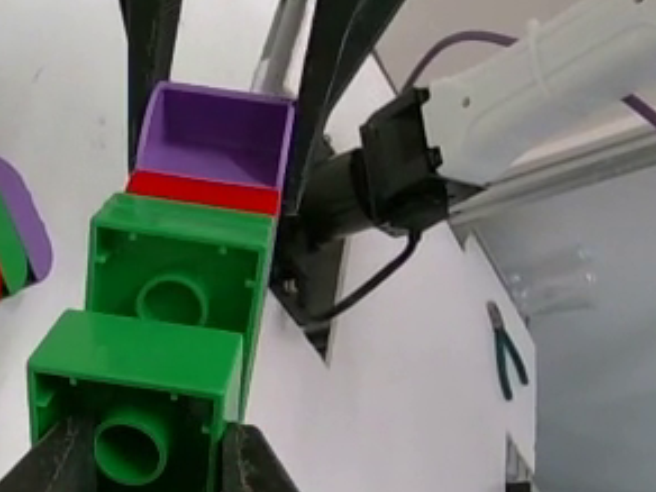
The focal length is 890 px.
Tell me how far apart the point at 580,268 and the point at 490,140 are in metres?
0.656

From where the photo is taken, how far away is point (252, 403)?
58.0 cm

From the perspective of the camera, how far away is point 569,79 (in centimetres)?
55.6

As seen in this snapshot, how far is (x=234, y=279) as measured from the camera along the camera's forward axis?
0.156 m

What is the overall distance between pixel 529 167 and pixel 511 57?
447mm

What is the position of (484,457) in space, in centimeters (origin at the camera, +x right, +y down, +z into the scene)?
(16.6, 22.7, 96.0)

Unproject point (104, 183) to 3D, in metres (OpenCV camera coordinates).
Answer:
(-0.132, -0.037, 0.515)

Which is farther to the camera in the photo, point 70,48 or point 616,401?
point 616,401

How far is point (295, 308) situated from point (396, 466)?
0.186 meters

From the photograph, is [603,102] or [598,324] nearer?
[603,102]

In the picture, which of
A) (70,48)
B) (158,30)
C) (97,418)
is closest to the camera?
(97,418)

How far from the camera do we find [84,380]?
137 millimetres

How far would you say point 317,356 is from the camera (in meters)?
0.686

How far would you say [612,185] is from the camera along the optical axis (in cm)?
111.7

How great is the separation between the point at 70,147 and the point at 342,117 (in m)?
0.389

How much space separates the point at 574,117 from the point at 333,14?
0.412 metres

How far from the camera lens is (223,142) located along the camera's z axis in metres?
0.204

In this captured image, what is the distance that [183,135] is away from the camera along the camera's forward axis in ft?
0.665

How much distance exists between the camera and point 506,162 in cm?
61.3

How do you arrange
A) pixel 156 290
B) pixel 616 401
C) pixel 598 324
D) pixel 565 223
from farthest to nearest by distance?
1. pixel 616 401
2. pixel 598 324
3. pixel 565 223
4. pixel 156 290

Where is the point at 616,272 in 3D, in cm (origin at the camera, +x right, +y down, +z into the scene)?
(37.1, 3.9, 122.0)

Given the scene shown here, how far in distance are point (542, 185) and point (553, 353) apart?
40.7 cm

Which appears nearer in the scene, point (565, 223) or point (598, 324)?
point (565, 223)
